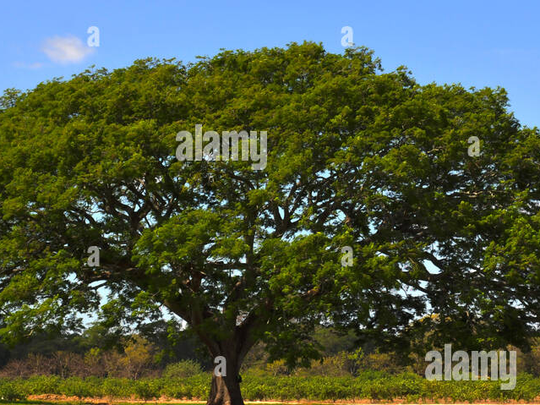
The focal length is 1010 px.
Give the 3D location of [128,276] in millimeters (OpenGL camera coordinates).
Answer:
(-5674, -2936, -40356)

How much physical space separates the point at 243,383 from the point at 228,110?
24.7 meters

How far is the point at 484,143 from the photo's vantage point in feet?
128

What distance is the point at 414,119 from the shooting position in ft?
125

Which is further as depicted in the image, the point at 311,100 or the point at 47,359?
the point at 47,359

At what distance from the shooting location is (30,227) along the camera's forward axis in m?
38.9

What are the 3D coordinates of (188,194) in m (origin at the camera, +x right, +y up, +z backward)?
(-3.17, 0.33, -39.08)

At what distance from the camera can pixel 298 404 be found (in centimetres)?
5271

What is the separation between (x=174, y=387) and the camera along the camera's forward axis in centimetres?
5551

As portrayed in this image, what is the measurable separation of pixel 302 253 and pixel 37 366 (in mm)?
43090

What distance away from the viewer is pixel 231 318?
123ft

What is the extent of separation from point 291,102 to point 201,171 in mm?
4218

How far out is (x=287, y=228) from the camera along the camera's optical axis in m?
38.6

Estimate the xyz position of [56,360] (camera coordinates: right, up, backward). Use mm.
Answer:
(-15687, -11593, -73957)

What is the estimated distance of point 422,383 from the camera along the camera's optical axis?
2221 inches

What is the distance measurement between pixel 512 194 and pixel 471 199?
1513 mm

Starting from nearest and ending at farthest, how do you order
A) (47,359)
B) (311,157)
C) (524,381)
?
(311,157) < (524,381) < (47,359)

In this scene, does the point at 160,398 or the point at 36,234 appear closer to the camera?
the point at 36,234

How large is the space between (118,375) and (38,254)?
125ft

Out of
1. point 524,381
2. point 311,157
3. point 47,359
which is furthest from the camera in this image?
point 47,359

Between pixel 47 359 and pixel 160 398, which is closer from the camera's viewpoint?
pixel 160 398

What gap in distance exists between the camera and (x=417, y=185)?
37202 millimetres

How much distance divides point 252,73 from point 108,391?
22863 millimetres
